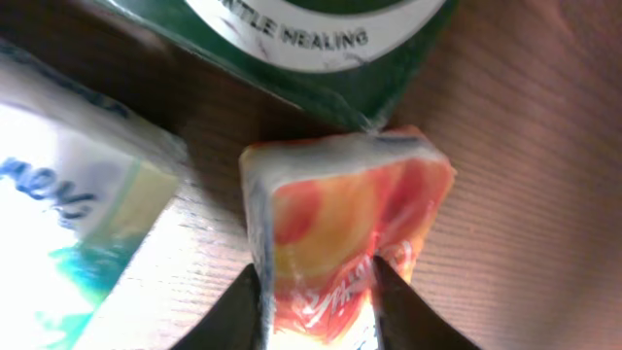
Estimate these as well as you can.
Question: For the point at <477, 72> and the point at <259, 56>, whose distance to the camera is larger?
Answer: The point at <477, 72>

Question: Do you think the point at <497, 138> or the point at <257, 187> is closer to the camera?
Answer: The point at <257, 187>

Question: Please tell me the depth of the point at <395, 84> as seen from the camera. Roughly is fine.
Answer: 6 centimeters

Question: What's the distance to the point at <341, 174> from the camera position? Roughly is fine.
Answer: 7 centimeters

